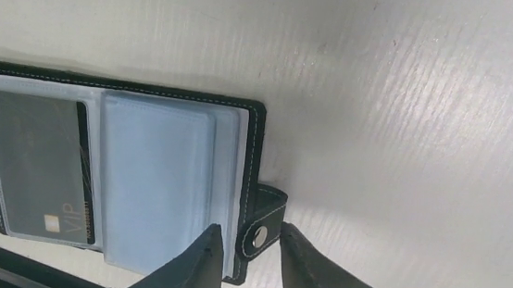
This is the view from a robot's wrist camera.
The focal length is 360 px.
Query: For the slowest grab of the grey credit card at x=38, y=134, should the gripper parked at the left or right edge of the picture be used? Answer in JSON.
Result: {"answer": "right"}
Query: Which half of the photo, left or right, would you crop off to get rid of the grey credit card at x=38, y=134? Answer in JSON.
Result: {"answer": "left"}
